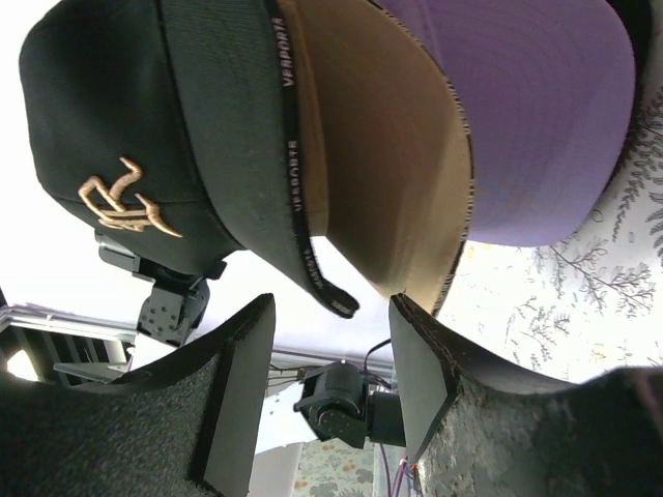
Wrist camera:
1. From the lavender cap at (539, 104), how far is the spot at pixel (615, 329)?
I get 10.5 cm.
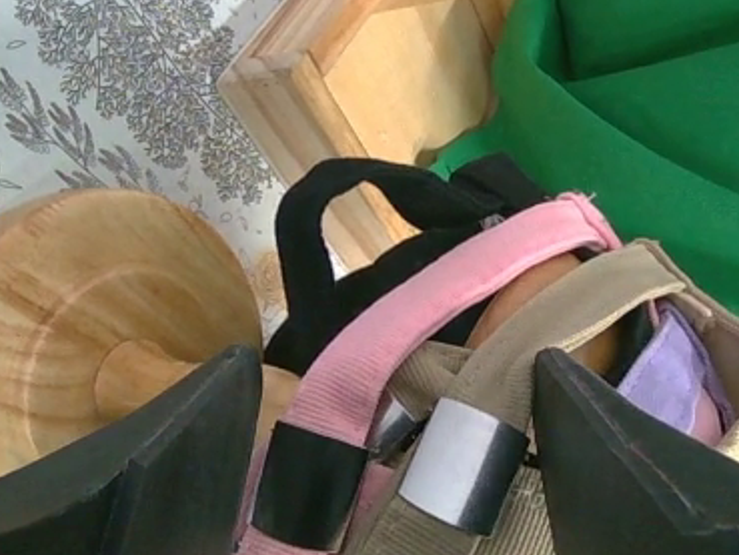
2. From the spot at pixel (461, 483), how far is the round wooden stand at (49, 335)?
I get 19.4 cm.
